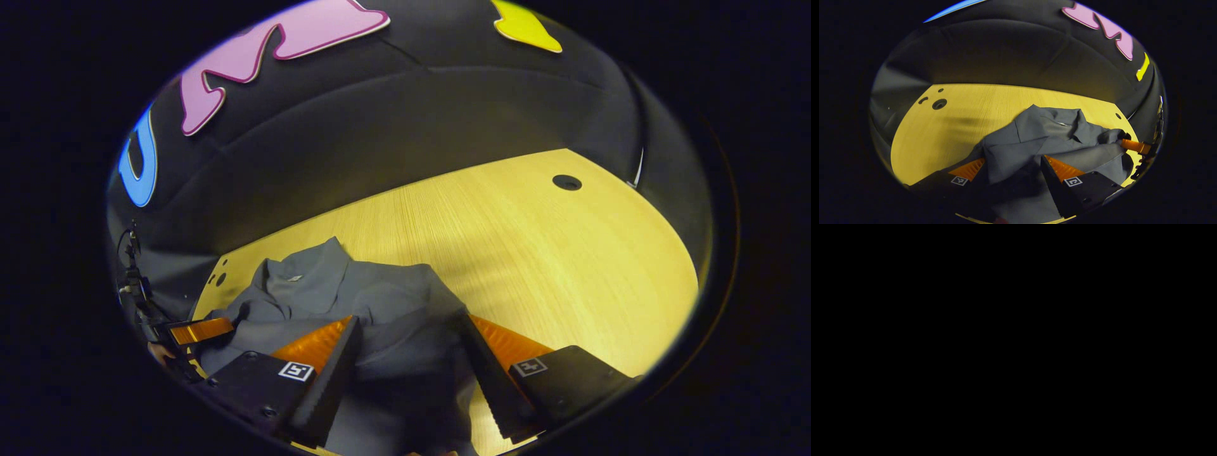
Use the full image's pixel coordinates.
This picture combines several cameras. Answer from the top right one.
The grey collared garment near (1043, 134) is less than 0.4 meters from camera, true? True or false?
true
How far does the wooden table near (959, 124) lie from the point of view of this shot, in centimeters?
About 20.7 centimeters.
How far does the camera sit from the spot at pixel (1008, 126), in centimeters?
Estimated at 21.1 centimeters.
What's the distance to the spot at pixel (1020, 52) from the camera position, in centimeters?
Maybe 22.7 centimeters.
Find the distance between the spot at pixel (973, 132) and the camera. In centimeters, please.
It's 20.1 centimeters away.
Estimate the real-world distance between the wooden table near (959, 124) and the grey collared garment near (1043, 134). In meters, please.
roughly 0.196 meters
